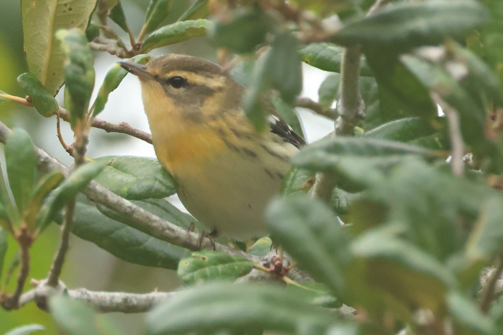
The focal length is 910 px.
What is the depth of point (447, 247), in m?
0.277
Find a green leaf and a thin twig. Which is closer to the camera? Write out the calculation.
Green leaf: pixel (356, 160), depth ~ 28.4 cm
Thin twig: pixel (62, 246), depth ~ 33.4 cm
Compare the depths: 28.4 < 33.4
Closer: green leaf
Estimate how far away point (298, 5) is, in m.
0.296
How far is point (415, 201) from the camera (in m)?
0.274
